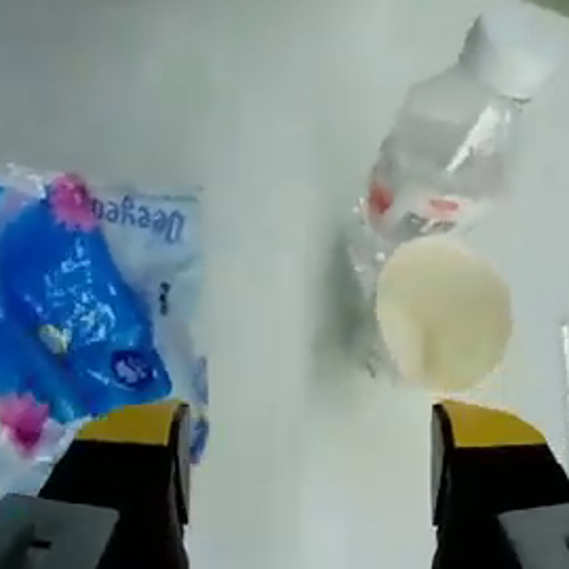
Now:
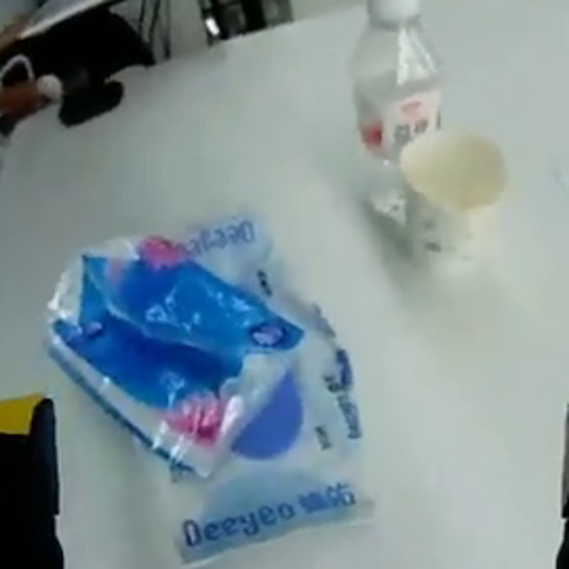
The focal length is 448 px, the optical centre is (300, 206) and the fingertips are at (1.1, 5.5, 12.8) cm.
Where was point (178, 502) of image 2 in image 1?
out of view
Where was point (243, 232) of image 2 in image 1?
[169, 226]
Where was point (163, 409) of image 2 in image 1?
out of view
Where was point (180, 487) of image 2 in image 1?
out of view
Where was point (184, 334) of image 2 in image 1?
[43, 325]
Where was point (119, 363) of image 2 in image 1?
out of view
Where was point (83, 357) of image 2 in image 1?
out of view
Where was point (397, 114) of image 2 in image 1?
[419, 202]
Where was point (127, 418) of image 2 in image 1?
out of view
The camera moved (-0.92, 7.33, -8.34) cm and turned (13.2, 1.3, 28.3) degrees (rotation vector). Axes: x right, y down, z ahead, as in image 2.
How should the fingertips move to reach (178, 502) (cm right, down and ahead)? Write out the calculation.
Match in image 1: out of view, so can't triangulate
Depth by eye ≈ 18.4 cm
Right of the camera ≈ -6.2 cm
Down from the camera ≈ 15.0 cm
Offset = (right, down, depth) − fingertips = (-6.2, 15.0, 18.4) − (1.1, 5.5, 12.8) = (-7.3, 9.5, 5.6) cm
Between the fingers? no
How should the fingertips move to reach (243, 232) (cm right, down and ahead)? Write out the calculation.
Match in image 1: (169, 226)
Lens distortion: small
Corrected for the turn = (169, 226) rotated by (-13.2, -1.3, -28.3) degrees = (204, 396)
Shift in y = 396 − 232 = 164 px
Pixels from centre = 396 − 206 = 190 px
Depth = (focal length × move down − pixels from centre × move ahead) / shift = (448 × 7.33 − 190 × (-8.34)) / 164 = (3283.84 − (-1584.6)) / 164 = 4868.44 / 164 = 29.7 cm
Right of the camera = (x − centre x) × depth / focal length = (243 − 300) × 29.7 / 448 = -3.8 cm
Down from the camera = (y − centre y) × depth / focal length = (232 − 206) × 29.7 / 448 = 1.7 cm
Offset = (right, down, depth) − fingertips = (-3.8, 1.7, 29.7) − (1.1, 5.5, 12.8) = (-4.9, -3.8, 16.9) cm
Between the fingers? no
